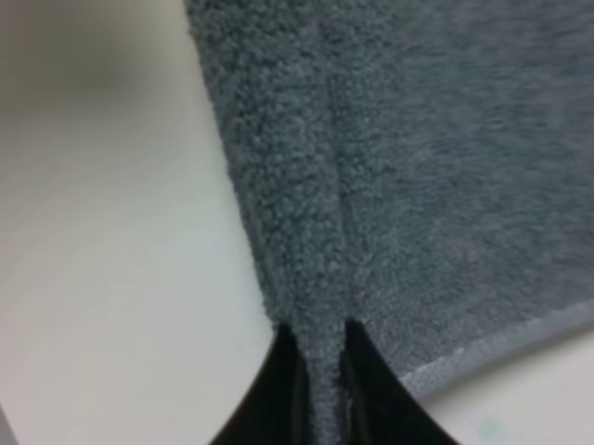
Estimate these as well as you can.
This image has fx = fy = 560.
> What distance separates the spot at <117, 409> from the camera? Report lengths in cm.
20.0 centimetres.
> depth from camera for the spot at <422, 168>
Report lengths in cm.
19.2 centimetres.
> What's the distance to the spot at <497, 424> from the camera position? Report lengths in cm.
20.0 centimetres.
